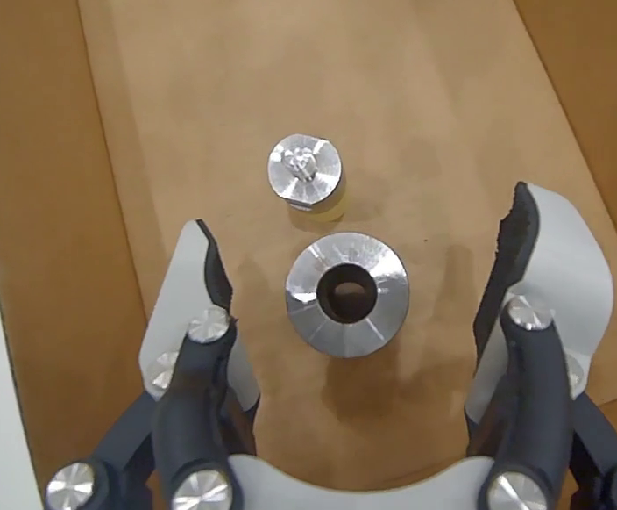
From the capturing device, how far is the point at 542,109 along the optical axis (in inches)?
6.54

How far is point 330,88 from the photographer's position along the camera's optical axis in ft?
0.609

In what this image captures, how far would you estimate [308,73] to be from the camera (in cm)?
18.9

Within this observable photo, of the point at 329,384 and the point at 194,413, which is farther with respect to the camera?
the point at 329,384

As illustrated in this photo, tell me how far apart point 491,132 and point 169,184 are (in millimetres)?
144

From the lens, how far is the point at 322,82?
0.187m

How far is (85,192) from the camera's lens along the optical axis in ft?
0.592

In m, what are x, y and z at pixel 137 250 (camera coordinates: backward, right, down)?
(-0.197, -0.074, -0.002)

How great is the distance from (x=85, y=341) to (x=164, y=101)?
10.9cm

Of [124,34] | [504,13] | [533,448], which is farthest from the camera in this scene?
[124,34]

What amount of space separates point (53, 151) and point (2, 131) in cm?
2.1

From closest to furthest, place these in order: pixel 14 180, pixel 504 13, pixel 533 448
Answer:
1. pixel 533 448
2. pixel 14 180
3. pixel 504 13

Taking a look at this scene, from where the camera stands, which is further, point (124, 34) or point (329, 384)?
point (124, 34)

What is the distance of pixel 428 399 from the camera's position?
16.8cm

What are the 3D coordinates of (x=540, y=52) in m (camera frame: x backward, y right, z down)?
(-0.166, 0.102, -0.091)

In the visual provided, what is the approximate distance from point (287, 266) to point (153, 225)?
0.204 ft

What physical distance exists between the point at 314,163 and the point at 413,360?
0.089 metres

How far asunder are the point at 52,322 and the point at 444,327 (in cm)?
13.7

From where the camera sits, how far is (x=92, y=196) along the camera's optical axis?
185 mm

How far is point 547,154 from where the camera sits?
0.164 metres

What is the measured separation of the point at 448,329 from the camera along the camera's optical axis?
0.168 m

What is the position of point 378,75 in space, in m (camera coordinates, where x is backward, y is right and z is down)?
(-0.182, 0.030, -0.081)

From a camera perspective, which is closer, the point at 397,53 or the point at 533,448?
the point at 533,448
